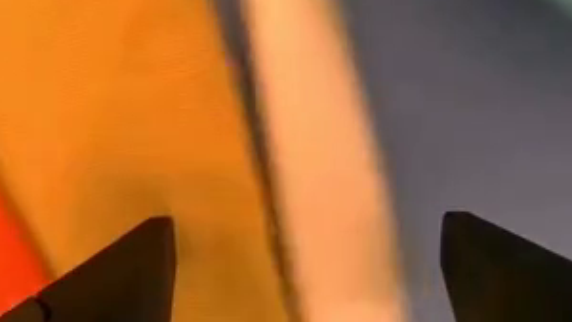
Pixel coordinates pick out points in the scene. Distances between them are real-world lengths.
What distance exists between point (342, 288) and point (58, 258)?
55 mm

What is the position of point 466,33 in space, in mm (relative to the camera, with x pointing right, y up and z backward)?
(33, 24, -116)

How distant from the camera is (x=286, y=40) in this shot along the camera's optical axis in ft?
0.36

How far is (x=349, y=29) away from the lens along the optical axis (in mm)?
114

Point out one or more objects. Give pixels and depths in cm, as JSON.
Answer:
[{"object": "pale utensil handle", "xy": [302, 159], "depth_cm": 11.5}, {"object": "orange napkin", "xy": [12, 25], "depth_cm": 10.5}]

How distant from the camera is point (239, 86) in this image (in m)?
0.11

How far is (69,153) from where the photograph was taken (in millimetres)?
111

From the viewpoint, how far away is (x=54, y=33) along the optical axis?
0.348ft

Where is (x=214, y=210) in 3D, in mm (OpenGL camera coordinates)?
(-14, -9, -116)

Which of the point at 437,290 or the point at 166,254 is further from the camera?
the point at 437,290

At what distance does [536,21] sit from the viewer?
0.382 ft

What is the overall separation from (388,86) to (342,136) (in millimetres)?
13

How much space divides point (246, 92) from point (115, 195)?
3.1 cm

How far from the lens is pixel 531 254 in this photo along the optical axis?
3.52 inches

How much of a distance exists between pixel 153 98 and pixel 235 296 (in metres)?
0.04

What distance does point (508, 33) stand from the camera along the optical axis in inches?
4.59
